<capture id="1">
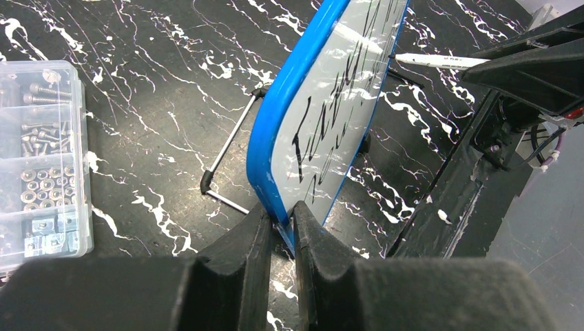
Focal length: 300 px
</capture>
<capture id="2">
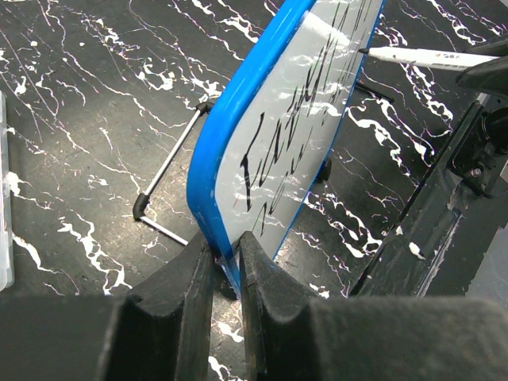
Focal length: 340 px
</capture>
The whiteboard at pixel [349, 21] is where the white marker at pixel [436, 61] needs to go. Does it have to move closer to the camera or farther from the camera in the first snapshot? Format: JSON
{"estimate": "closer"}
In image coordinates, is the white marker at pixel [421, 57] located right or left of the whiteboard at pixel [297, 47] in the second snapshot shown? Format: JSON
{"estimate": "right"}
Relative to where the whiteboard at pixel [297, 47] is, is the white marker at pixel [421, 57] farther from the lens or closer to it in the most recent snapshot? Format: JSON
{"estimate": "farther"}
